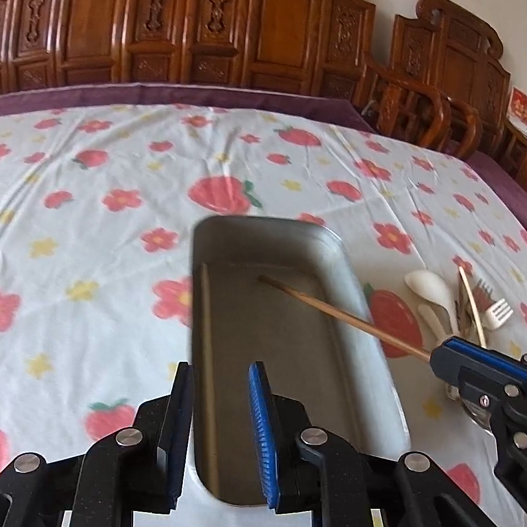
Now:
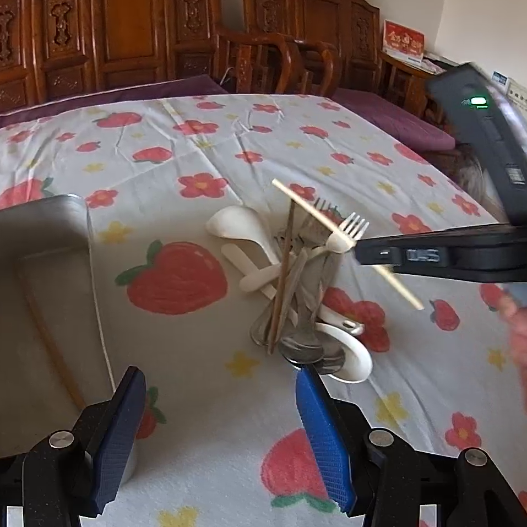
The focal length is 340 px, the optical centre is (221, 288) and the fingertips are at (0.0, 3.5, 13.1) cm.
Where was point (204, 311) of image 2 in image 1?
[408, 359]
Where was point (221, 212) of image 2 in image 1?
[418, 272]
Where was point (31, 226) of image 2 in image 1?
[268, 239]
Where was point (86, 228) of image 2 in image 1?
[328, 262]
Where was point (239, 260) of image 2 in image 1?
[432, 322]
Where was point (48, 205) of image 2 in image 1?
[295, 228]
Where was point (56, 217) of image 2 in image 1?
[298, 239]
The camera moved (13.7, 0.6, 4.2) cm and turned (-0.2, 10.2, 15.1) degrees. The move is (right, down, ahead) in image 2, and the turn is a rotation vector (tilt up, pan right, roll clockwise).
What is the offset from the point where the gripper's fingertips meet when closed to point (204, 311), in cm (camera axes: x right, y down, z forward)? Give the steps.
Match in image 1: (408, 359)
Lens distortion: too large to triangulate
Estimated depth ~ 24.2 cm
Right of the camera = (x - centre x) * depth / focal length = (204 - 221) * 24.2 / 340 = -1.2 cm
Down from the camera = (y - centre y) * depth / focal length = (311 - 288) * 24.2 / 340 = 1.6 cm
Offset = (right, down, depth) - fingertips = (-1.2, 1.6, 24.2) - (0.0, 3.5, 13.1) = (-1.2, -1.9, 11.1) cm
Between the fingers? no
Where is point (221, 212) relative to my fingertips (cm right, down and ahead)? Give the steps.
Match in image 1: (418, 272)
Lens distortion: too large to triangulate
Estimated depth ~ 29.2 cm
Right of the camera ~ -0.1 cm
Down from the camera ~ -6.7 cm
Offset = (right, down, depth) - fingertips = (-0.1, -6.7, 29.2) - (0.0, 3.5, 13.1) = (-0.1, -10.2, 16.1) cm
Between the fingers? no
